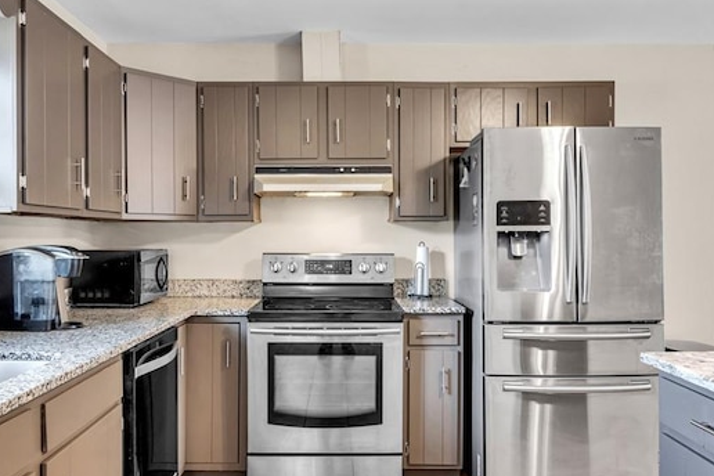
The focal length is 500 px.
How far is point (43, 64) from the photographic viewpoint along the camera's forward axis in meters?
1.91

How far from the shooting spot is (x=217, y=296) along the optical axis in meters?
3.27

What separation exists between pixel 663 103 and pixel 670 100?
5cm

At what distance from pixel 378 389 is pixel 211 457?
983 millimetres

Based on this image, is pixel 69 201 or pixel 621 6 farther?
pixel 621 6

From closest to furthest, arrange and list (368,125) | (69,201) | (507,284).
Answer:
1. (69,201)
2. (507,284)
3. (368,125)

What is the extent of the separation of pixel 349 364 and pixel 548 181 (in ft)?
4.40

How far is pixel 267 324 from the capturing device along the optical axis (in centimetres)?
256

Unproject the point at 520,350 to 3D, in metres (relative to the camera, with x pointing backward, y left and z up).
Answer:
(-2.45, -0.80, -0.55)

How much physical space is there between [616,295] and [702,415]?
3.91 ft

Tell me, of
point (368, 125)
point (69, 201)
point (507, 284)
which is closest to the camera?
point (69, 201)

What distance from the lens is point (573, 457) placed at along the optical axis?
2451 mm

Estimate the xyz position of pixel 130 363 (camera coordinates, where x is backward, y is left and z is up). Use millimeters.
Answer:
(-1923, 876, -485)

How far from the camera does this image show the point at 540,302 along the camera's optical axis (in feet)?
8.00

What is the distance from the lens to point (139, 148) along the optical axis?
2715 millimetres

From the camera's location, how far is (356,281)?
3100 mm

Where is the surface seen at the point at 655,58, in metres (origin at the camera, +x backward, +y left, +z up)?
(-3.35, -1.95, 1.17)

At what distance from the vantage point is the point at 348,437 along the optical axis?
8.40 ft

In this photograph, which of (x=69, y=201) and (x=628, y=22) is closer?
(x=69, y=201)

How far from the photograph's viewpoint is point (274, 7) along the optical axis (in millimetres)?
2781

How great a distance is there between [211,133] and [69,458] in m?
1.99

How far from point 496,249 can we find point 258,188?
4.49 feet
